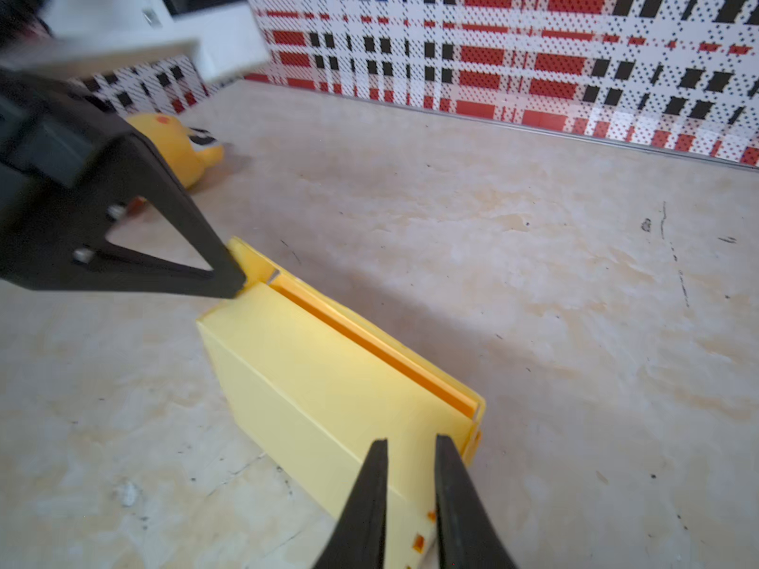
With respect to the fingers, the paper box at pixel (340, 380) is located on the left.
